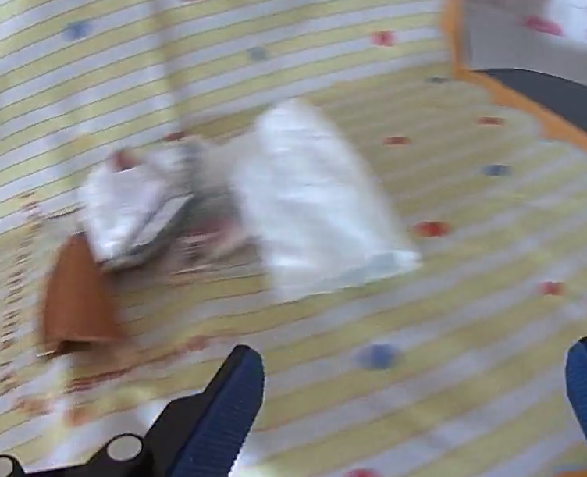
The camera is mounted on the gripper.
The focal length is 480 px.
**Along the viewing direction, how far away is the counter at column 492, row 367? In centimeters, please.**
About 20.0cm.

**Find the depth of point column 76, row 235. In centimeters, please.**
Roughly 31.4cm from the viewpoint.

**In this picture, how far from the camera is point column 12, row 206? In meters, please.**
Estimated at 0.391m.

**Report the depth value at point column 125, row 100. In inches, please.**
Somewhere near 15.0in.

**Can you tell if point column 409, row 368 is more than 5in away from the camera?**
Yes.

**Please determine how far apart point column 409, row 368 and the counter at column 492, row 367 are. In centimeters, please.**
About 3.9cm, straight-line.

